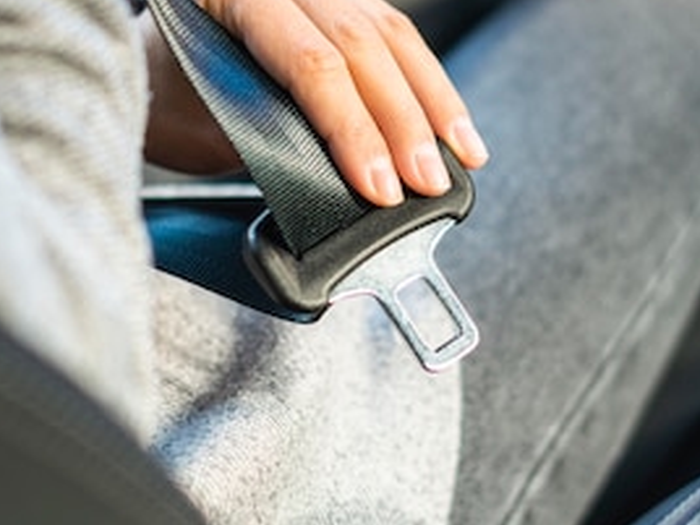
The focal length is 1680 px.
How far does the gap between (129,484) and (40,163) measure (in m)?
0.10

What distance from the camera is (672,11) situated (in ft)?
2.91

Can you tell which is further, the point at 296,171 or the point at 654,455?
the point at 654,455

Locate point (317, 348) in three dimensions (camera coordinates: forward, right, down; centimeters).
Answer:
(66, -1, 3)

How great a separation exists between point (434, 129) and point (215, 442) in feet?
0.46

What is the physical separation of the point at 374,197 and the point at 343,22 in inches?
3.2

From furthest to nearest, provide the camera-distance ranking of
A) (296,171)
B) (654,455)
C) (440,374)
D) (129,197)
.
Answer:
(654,455) → (440,374) → (296,171) → (129,197)

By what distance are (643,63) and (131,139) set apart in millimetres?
449

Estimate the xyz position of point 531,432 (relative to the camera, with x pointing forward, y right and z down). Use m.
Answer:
(0.72, 0.08, 0.07)

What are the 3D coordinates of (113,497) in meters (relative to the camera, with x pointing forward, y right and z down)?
(0.38, -0.05, 0.05)

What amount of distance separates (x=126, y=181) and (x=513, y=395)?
0.30m

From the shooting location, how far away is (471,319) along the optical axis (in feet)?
2.17

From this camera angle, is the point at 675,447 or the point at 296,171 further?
the point at 675,447

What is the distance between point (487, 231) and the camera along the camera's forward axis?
761 millimetres

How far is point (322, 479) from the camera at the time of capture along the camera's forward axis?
624mm

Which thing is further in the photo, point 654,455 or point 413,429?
point 654,455

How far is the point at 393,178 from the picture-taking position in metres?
0.59

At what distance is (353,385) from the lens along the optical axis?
26.2 inches

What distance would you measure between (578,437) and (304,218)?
0.22 meters

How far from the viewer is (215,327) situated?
66 centimetres

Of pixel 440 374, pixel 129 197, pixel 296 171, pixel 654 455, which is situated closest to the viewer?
pixel 129 197

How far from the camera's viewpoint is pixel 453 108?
0.63m

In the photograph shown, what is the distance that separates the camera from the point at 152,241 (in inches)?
25.6
